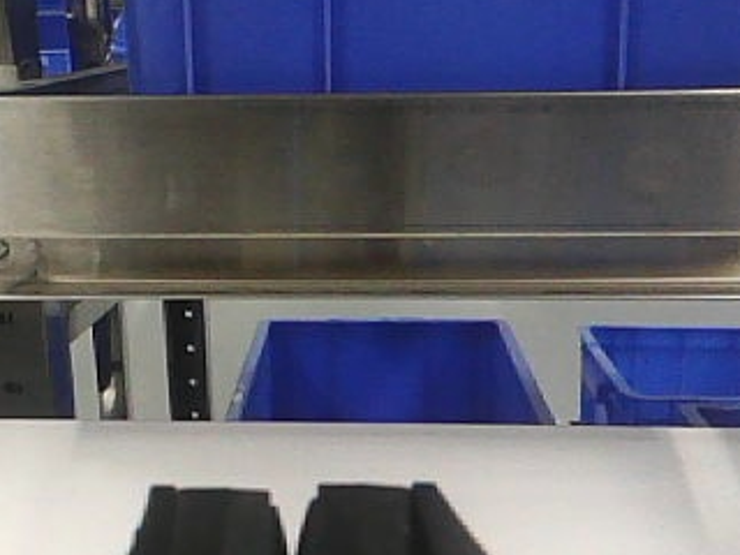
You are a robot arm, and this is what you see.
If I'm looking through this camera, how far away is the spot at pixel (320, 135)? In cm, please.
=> 53.6 centimeters from the camera.
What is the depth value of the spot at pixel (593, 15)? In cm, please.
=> Close to 53.6 centimeters.
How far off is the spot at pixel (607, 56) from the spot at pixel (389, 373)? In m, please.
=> Around 0.889 meters, point to point.
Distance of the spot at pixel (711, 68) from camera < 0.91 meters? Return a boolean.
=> True
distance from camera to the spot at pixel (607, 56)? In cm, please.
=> Close to 54.0 centimeters.
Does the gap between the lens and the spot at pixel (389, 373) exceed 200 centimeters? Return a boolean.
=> False
